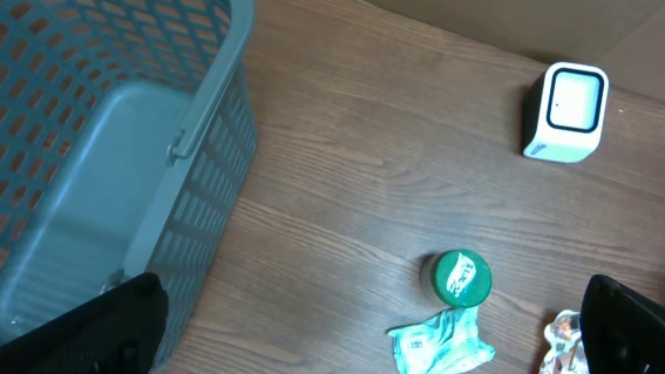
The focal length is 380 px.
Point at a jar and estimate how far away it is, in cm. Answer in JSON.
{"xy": [455, 272], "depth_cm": 43.4}
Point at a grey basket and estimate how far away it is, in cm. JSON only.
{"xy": [119, 137], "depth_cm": 53.1}
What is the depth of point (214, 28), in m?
0.372
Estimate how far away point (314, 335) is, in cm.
48.6
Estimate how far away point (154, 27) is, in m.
0.402
